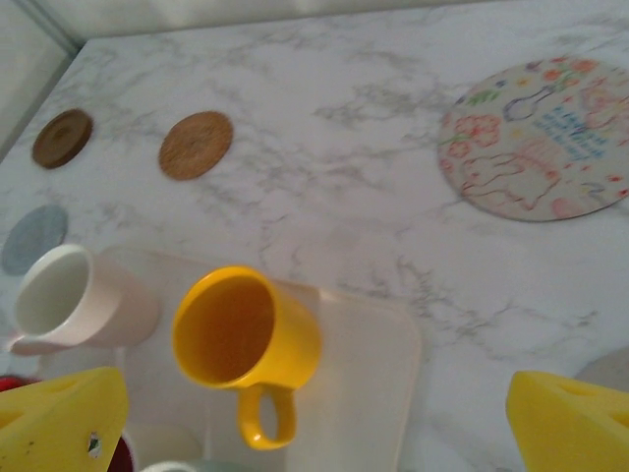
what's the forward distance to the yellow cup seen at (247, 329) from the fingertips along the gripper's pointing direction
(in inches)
8.1 inches
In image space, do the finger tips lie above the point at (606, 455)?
Yes
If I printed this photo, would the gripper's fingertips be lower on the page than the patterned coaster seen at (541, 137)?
Yes
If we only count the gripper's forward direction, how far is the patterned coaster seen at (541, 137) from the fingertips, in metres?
0.283 metres
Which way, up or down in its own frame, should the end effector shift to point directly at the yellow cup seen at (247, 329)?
Down
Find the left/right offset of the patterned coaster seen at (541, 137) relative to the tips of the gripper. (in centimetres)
Right: 20.0 centimetres
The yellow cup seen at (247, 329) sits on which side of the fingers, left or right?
Left
